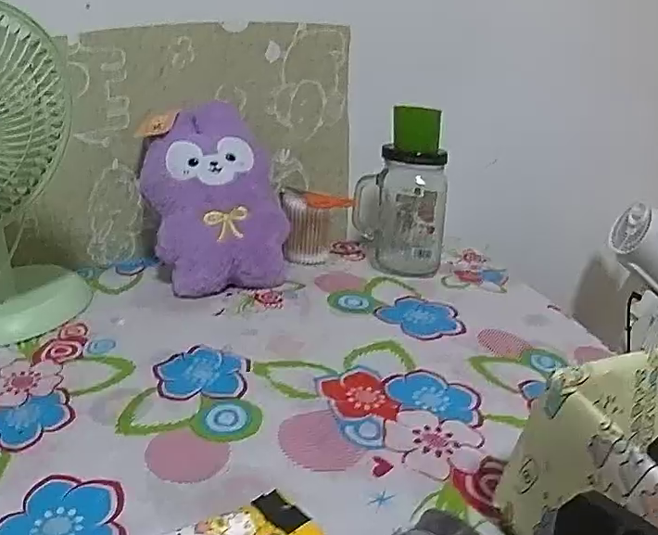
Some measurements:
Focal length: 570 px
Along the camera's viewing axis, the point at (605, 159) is 86 cm out.
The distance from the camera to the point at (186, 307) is 54 cm.
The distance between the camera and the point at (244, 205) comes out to 57 cm.
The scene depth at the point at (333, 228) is 66 cm.
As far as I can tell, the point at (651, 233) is 73 cm from the camera.
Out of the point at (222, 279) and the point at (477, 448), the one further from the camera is the point at (222, 279).
